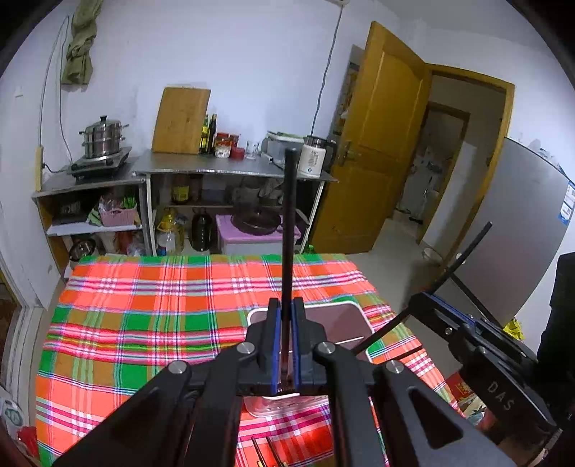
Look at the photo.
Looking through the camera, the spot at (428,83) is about 118 centimetres away.
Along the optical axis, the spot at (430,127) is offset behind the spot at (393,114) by 123 centimetres.
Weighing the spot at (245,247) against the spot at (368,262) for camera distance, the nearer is the spot at (245,247).
